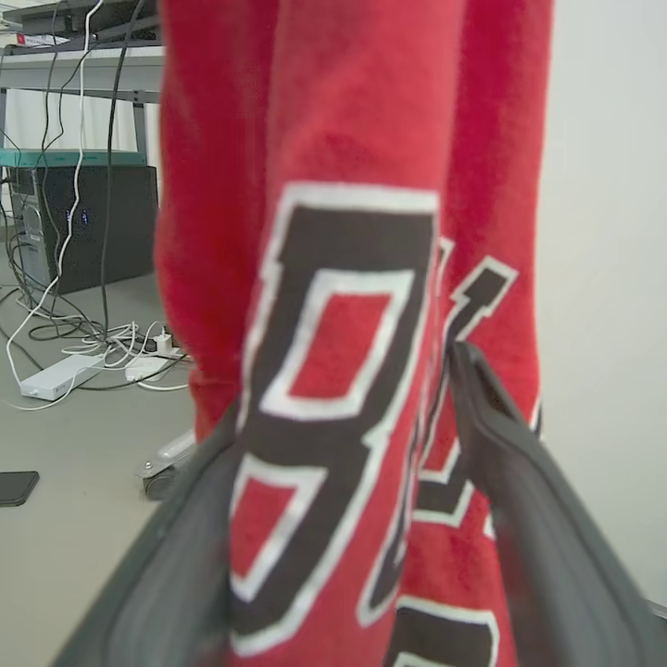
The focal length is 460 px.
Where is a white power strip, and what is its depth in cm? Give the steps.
Pixel: (56, 375)
Opposite edges: (26, 396), (103, 356)
Apparent span = sqrt((103 - 26)^2 + (396 - 356)^2) = 87 px
True span ≈ 21.5 cm
Depth = focal length * true span / apparent span = 460 * 21.5 / 87 = 113.7 cm
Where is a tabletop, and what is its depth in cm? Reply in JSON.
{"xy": [56, 57], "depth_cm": 98.6}
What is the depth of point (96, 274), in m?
1.809
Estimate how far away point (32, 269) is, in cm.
165.3
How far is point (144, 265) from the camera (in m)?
2.075
